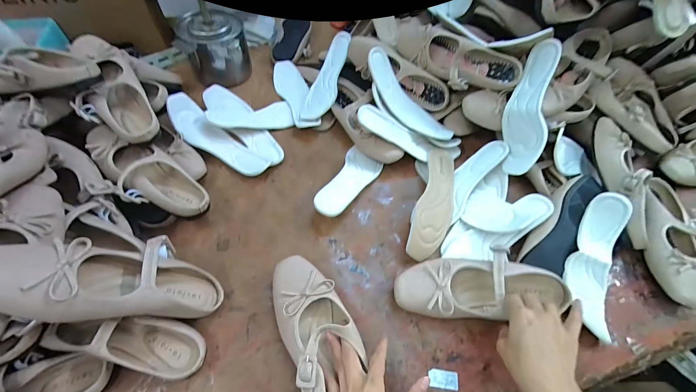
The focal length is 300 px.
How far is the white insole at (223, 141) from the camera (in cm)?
55.8
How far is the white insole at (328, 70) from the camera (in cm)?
65.8
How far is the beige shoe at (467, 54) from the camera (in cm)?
56.0
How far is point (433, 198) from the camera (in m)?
0.52
